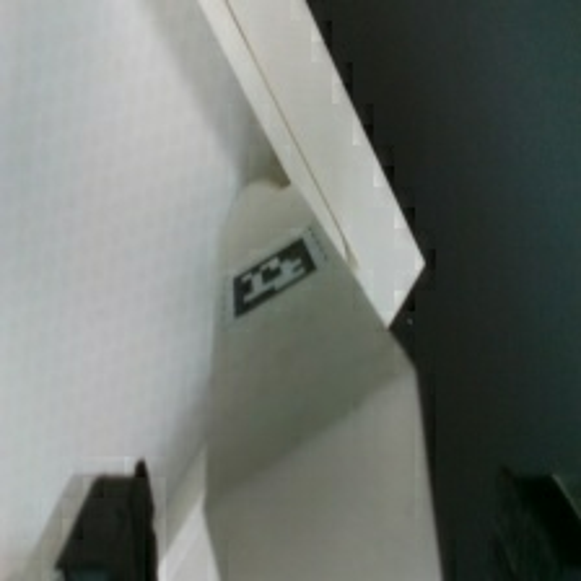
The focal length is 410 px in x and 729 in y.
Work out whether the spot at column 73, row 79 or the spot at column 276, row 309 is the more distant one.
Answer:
Of the two, the spot at column 73, row 79 and the spot at column 276, row 309, the farther is the spot at column 73, row 79.
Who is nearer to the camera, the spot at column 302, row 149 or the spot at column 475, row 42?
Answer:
Looking at the spot at column 302, row 149 and the spot at column 475, row 42, what sits nearer the lens is the spot at column 302, row 149.
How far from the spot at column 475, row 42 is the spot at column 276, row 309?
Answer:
Straight-line distance, the spot at column 276, row 309 to the spot at column 475, row 42: 0.144 m.
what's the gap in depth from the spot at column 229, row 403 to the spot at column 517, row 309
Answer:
Seen from the camera, the spot at column 517, row 309 lies further off than the spot at column 229, row 403 by about 0.139 m.
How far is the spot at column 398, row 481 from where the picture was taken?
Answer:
In camera coordinates, the spot at column 398, row 481 has a depth of 0.065 m.
